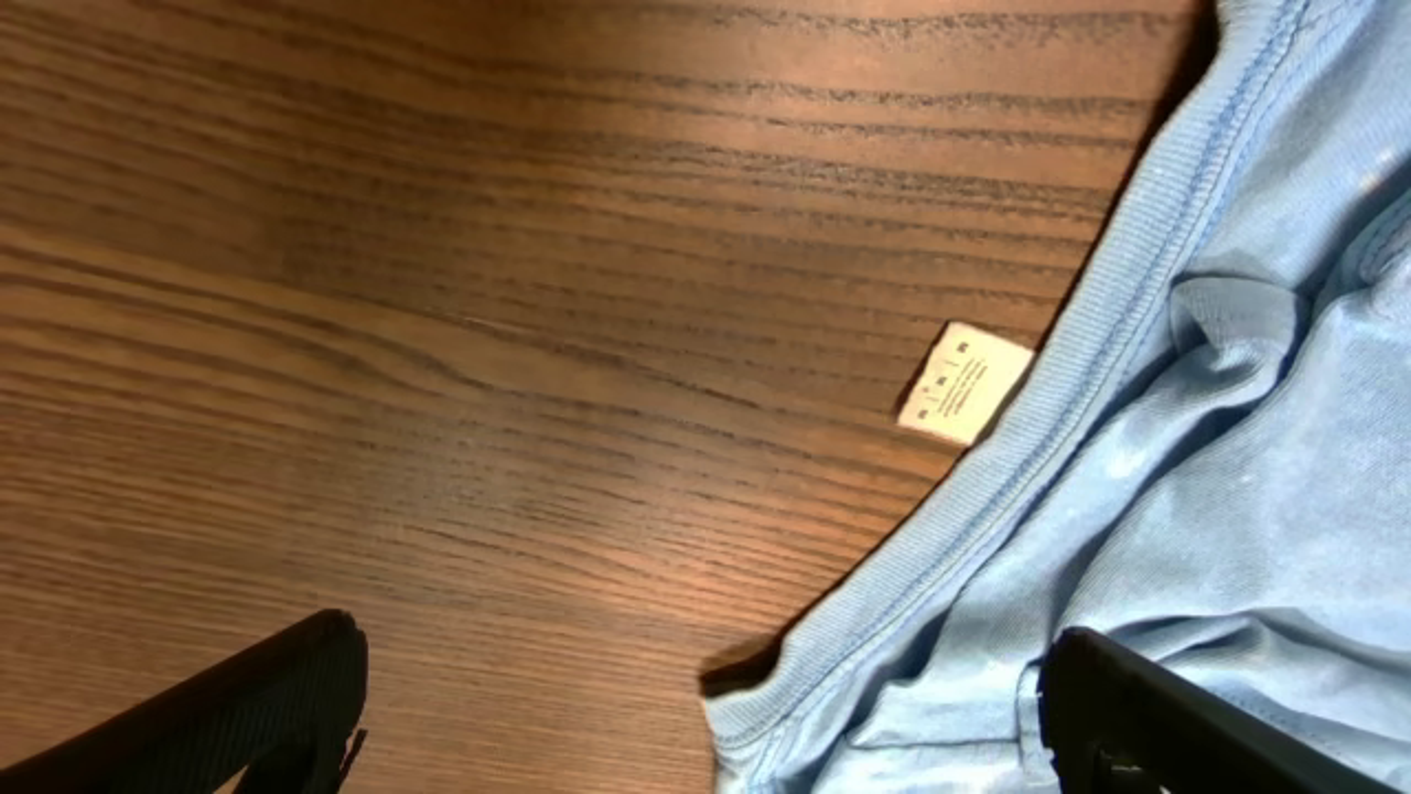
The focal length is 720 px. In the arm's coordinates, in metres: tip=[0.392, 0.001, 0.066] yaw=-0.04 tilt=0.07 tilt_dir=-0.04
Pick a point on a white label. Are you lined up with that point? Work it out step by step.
White label: at (977, 362)
Going straight down, the gripper lands at: (682, 404)
Gap right in the image: about 0.066 m
Gap up in the image: about 0.010 m
Image right, in the arm's axes = (cos(yaw), sin(yaw)) = (cos(-0.04), sin(-0.04)) = (0.999, -0.040)
Image up, in the arm's axes = (-sin(yaw), cos(yaw)) = (0.040, 0.999)
Move = gap right * image right + gap up * image up = 0.066 * (0.999, -0.040) + 0.010 * (0.040, 0.999) = (0.066, 0.007) m
New position = tip + move = (0.392, 0.001) + (0.066, 0.007) = (0.458, 0.008) m
Distance to move = sqrt(0.066^2 + 0.007^2) = 0.066 m
Lined up (within 0.02 m)? 0.066 >= 0.02, so no
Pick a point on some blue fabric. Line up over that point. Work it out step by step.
Blue fabric: at (1173, 510)
Going straight down, the gripper lands at: (682, 404)
Gap right in the image: about 0.116 m
Gap up in the image: about -0.024 m
Image right, in the arm's axes = (cos(yaw), sin(yaw)) = (cos(-0.04), sin(-0.04)) = (0.999, -0.040)
Image up, in the arm's axes = (-sin(yaw), cos(yaw)) = (0.040, 0.999)
Move = gap right * image right + gap up * image up = 0.116 * (0.999, -0.040) + (-0.024) * (0.040, 0.999) = (0.115, -0.029) m
New position = tip + move = (0.392, 0.001) + (0.115, -0.029) = (0.507, -0.028) m
Distance to move = sqrt(0.115^2 + (-0.029)^2) = 0.119 m
Lined up before the move (within 0.02 m)? 0.119 >= 0.02, so no
